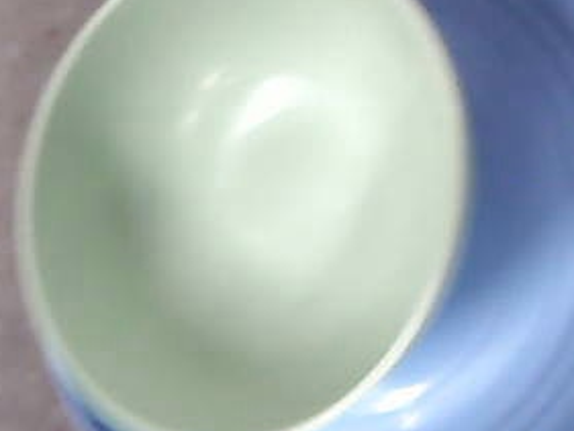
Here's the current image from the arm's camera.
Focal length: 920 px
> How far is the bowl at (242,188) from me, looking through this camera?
About 29.9 cm.
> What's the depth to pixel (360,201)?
About 28.1 cm.
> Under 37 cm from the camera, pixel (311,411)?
Yes.
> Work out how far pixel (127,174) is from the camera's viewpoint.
About 29.5 cm.
